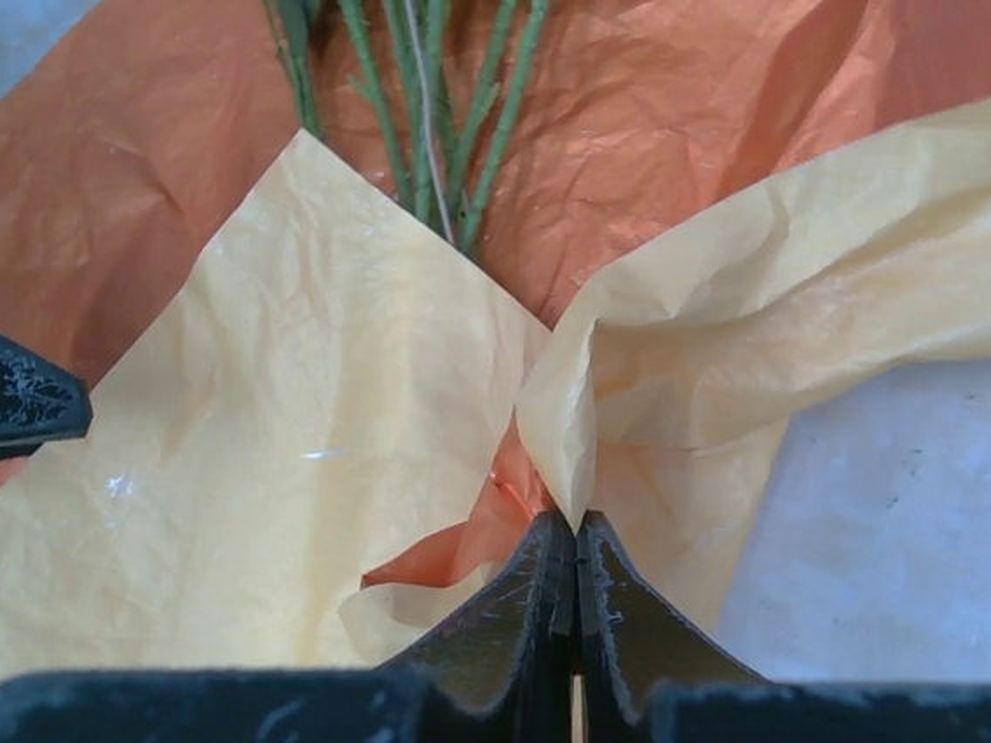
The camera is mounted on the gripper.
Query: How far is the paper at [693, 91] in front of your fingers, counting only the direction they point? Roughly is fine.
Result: 166 mm
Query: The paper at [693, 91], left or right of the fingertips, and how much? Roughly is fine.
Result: right 38 mm
